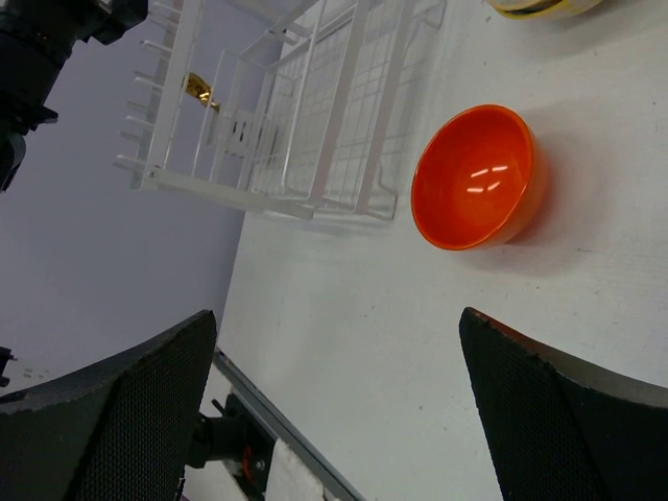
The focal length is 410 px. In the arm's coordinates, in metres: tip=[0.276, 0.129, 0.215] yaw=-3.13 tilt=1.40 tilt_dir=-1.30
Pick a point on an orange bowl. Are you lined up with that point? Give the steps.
Orange bowl: at (481, 172)
Spot straight below the gripper: (609, 352)
Offset right in the picture ≈ -0.051 m
Offset up in the picture ≈ 0.148 m
Picture right, in the arm's axes = (cos(yaw), sin(yaw)) = (cos(-3.13), sin(-3.13)) = (-1.000, -0.012)
Picture up, in the arm's axes = (-sin(yaw), cos(yaw)) = (0.012, -1.000)
Move = offset right × picture right + offset up × picture up = -0.051 × (-1.000, -0.012) + 0.148 × (0.012, -1.000) = (0.053, -0.147) m
Target = tip + move = (0.276, 0.129) + (0.053, -0.147) = (0.329, -0.018) m
Distance to move = √(0.053² + (-0.147)²) = 0.156 m
Lined up (within 0.02 m)? 0.156 ≥ 0.02, so no
